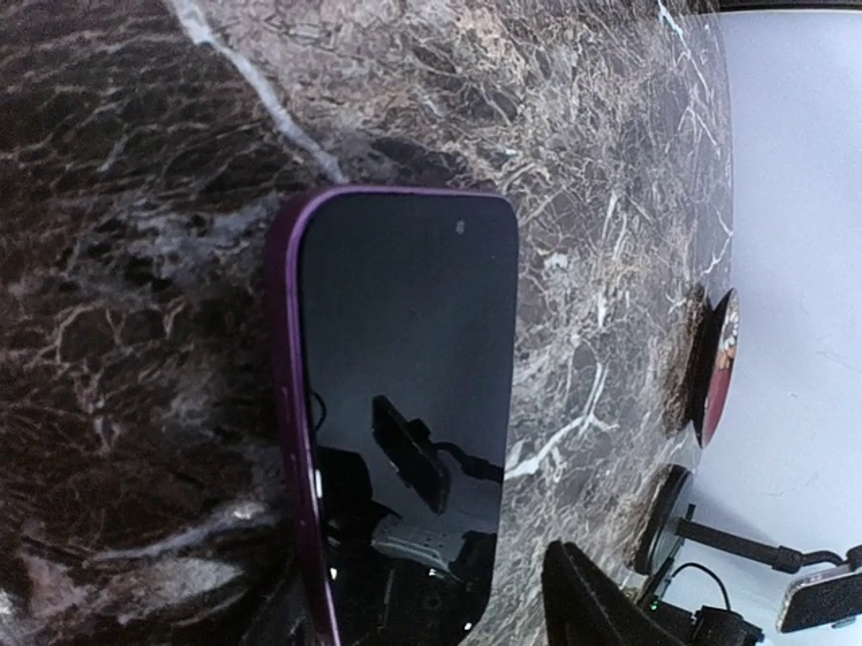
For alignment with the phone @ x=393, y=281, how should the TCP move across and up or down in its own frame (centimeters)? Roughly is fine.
left 1cm; up 6cm
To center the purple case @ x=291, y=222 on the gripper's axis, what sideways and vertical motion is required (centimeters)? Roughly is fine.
left 2cm; up 7cm
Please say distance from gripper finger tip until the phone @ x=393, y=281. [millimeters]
63mm
